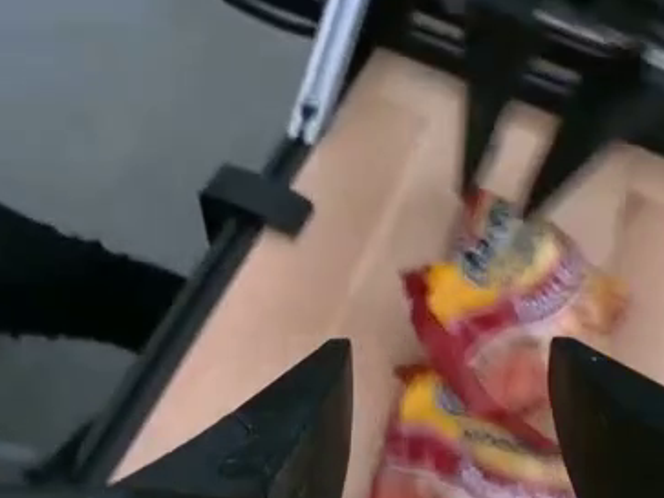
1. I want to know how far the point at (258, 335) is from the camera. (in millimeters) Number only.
305
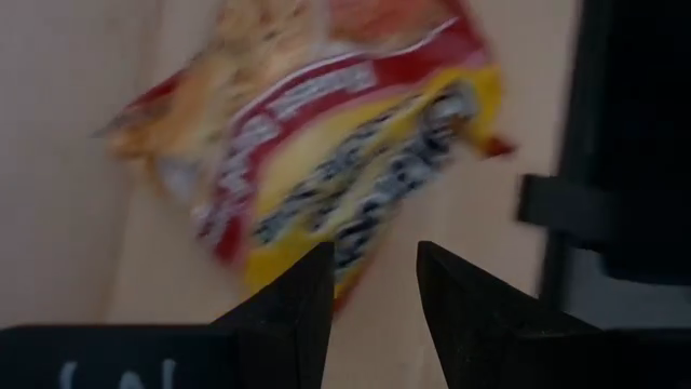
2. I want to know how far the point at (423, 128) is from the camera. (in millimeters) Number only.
105
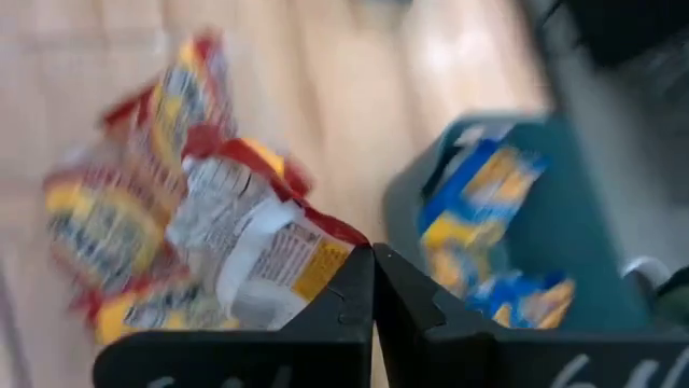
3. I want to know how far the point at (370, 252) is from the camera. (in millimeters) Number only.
97
